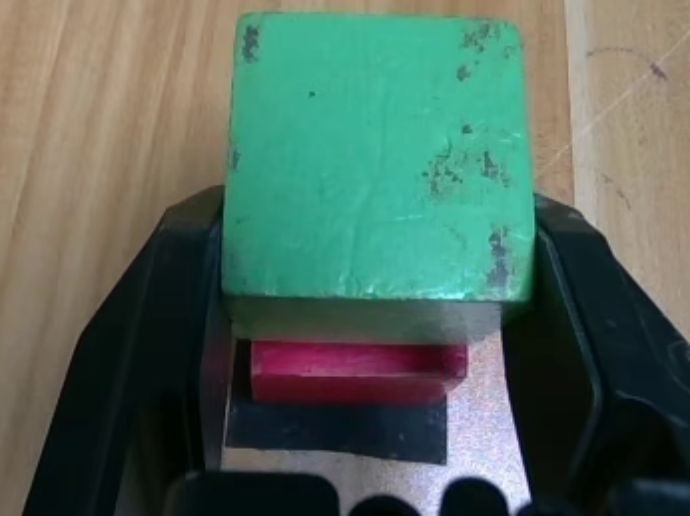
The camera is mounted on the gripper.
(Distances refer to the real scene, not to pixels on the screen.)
The segment joining the spot at (28, 234) and the spot at (649, 160) has a length of 15.7 cm.
Measured in 3D, the distance from the spot at (58, 283) to the spot at (294, 226) is 10.4 cm.
Seen from the camera, the spot at (649, 160) lies at a depth of 20.5 cm.
Relative to the camera, the spot at (126, 261) sits at a depth of 18.6 cm.
